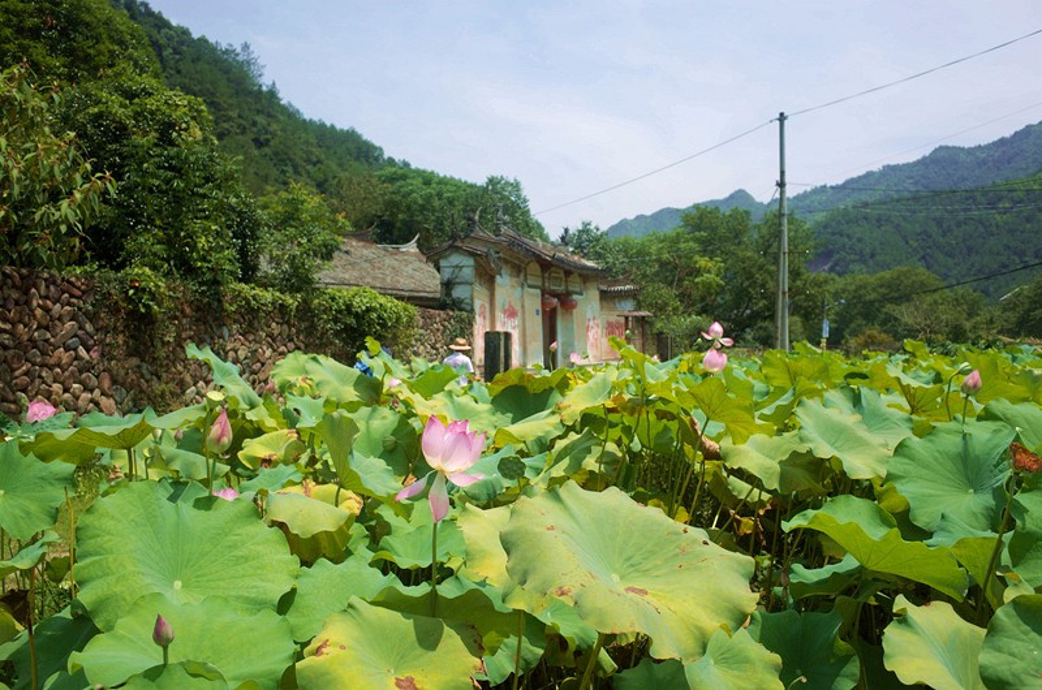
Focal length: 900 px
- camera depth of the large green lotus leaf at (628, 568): 180 cm.
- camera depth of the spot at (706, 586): 177 cm.
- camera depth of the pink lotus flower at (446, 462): 182 cm.
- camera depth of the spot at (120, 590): 179 cm.
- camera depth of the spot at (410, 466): 212 cm.
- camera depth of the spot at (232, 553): 183 cm.
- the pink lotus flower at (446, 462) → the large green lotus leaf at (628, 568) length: 42 cm.
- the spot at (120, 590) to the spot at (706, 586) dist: 116 cm.
